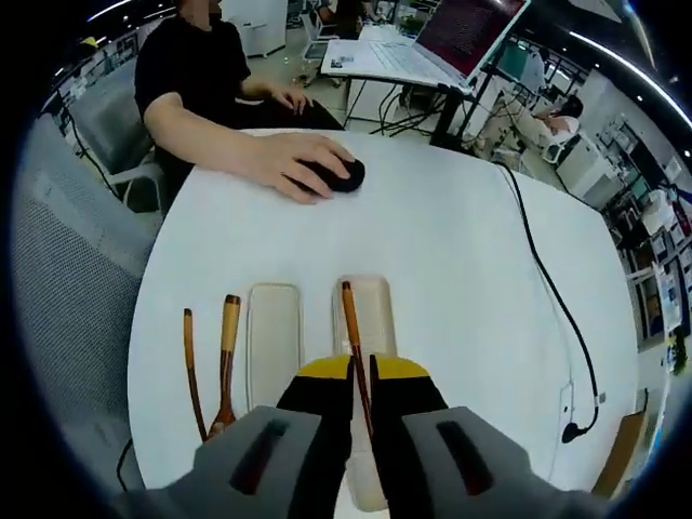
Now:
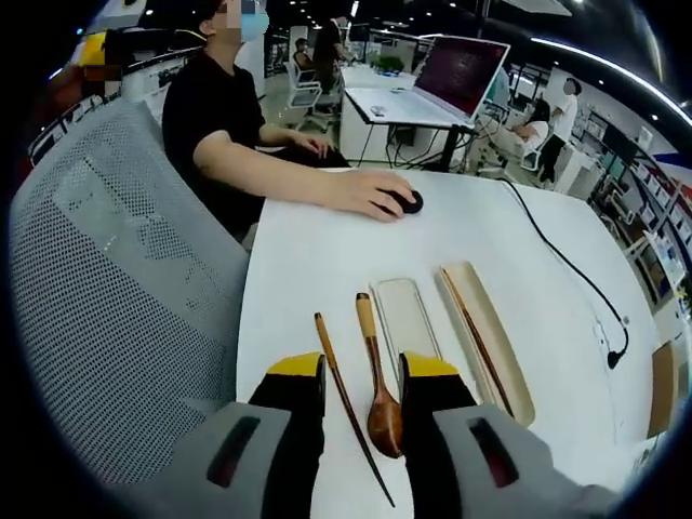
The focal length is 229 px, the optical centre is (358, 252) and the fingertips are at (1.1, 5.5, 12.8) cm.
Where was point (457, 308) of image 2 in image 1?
[346, 339]
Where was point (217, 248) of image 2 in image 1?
[119, 232]
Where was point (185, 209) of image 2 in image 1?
[89, 189]
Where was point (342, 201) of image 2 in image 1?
[259, 173]
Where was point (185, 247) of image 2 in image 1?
[75, 236]
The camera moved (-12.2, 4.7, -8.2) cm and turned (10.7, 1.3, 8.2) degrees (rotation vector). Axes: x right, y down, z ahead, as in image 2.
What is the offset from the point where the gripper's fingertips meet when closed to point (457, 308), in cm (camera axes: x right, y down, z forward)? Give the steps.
Same point in image 1: (346, 339)
Lens distortion: too large to triangulate
Estimated depth ≈ 25.7 cm
Right of the camera ≈ 12.2 cm
Down from the camera ≈ 7.0 cm
Offset = (right, down, depth) − fingertips = (12.2, 7.0, 25.7) − (1.1, 5.5, 12.8) = (11.1, 1.5, 12.9) cm
Is that point where the fingertips would close? no
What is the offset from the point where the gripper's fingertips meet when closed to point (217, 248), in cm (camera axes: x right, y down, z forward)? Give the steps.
Same point in image 1: (119, 232)
Lens distortion: too large to triangulate
Estimated depth ≈ 24.9 cm
Right of the camera ≈ -17.7 cm
Down from the camera ≈ -0.5 cm
Offset = (right, down, depth) − fingertips = (-17.7, -0.5, 24.9) − (1.1, 5.5, 12.8) = (-18.8, -6.0, 12.1) cm
Is that point where the fingertips would close? no
